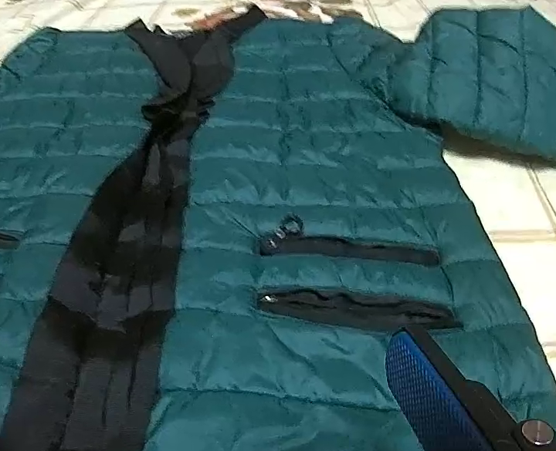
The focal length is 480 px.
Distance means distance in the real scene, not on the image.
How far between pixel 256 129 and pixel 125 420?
0.827ft

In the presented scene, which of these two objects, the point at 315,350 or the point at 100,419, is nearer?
the point at 100,419

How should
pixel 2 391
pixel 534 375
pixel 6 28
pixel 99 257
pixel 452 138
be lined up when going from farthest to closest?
pixel 6 28
pixel 452 138
pixel 99 257
pixel 534 375
pixel 2 391

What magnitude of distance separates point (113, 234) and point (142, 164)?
0.231 feet

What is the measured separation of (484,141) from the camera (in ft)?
1.309

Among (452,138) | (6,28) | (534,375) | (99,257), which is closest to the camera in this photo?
(534,375)

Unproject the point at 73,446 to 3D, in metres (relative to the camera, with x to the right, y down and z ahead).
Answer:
(-0.087, 0.102, 0.185)

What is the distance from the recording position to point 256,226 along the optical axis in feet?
0.967

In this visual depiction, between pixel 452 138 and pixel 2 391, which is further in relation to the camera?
pixel 452 138

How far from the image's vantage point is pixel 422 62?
39.9cm

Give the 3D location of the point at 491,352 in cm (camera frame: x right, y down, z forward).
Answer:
(11.6, 6.7, 23.0)

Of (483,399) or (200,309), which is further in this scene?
(200,309)

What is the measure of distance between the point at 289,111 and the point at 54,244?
0.227 meters

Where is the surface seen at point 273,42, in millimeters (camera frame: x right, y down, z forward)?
(0, -197, 490)

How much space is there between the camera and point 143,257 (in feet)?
0.890

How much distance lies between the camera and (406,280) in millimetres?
268

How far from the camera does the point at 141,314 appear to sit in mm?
240

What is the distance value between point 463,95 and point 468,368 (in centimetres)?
24.0

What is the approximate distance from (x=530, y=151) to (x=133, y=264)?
0.331 metres

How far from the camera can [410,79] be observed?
393 millimetres

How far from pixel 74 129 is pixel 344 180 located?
0.225 metres

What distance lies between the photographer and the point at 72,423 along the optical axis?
0.633 ft

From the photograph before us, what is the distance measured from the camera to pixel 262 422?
0.197m
